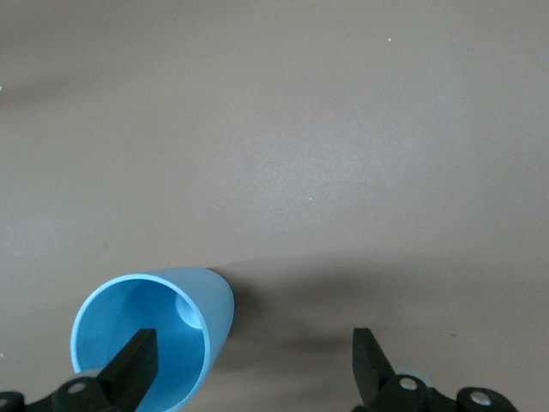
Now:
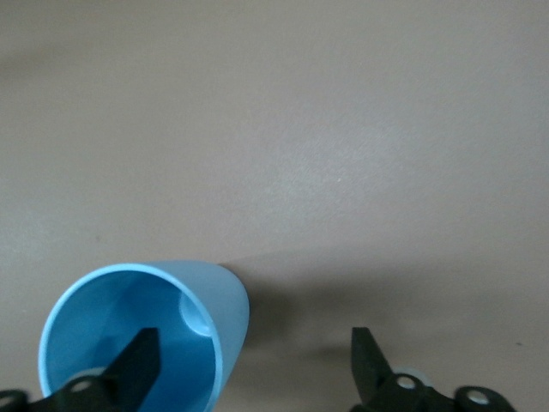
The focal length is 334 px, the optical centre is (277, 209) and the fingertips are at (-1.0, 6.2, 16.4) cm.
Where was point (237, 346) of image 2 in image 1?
[223, 335]
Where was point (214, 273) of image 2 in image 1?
[206, 277]
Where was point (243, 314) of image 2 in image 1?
[228, 311]
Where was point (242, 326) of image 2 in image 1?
[227, 321]
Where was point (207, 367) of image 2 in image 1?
[196, 356]
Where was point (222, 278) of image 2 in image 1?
[212, 281]
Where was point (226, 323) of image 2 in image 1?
[214, 319]
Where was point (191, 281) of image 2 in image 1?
[186, 285]
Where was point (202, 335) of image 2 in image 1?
[194, 328]
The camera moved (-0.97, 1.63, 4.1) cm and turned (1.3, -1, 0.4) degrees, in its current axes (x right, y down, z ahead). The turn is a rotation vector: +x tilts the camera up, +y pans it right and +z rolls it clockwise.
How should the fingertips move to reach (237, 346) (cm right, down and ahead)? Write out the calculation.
In image 1: (223, 335)
Lens distortion: small
With the camera's turn undone = (223, 335) rotated by (-1.3, 1, -0.4) degrees = (229, 344)
Parallax in x = 229 − 237 = -8 px, too small to triangulate
Estimated depth ≈ 16.9 cm
Right of the camera = (x − centre x) × depth ÷ focal length = (237 − 277) × 16.9 ÷ 334 = -2.0 cm
Down from the camera = (y − centre y) × depth ÷ focal length = (346 − 209) × 16.9 ÷ 334 = 6.9 cm
Offset = (right, down, depth) − fingertips = (-2.0, 6.9, 16.9) − (-1.0, 6.2, 16.4) = (-1.0, 0.7, 0.5) cm
If I closed now, would that point be between the fingertips? yes
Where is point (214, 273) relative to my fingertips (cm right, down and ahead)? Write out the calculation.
In image 1: (206, 277)
Lens distortion: small
With the camera's turn undone = (206, 277) rotated by (-1.3, 1, -0.4) degrees = (212, 285)
Parallax in y = 285 − 273 = 12 px
Pixels from centre = 285 − 209 = 76 px
Depth = (focal length × move down − pixels from centre × move ahead) ÷ parallax = (334 × 1.63 − 76 × 4.1) ÷ 12 = (544.42 − 311.6) ÷ 12 = 232.82 ÷ 12 = 19.4 cm
Right of the camera = (x − centre x) × depth ÷ focal length = (214 − 277) × 19.4 ÷ 334 = -3.7 cm
Down from the camera = (y − centre y) × depth ÷ focal length = (273 − 209) × 19.4 ÷ 334 = 3.7 cm
Offset = (right, down, depth) − fingertips = (-3.7, 3.7, 19.4) − (-1.0, 6.2, 16.4) = (-2.7, -2.5, 3.0) cm
If I closed now, would that point be between the fingertips? no
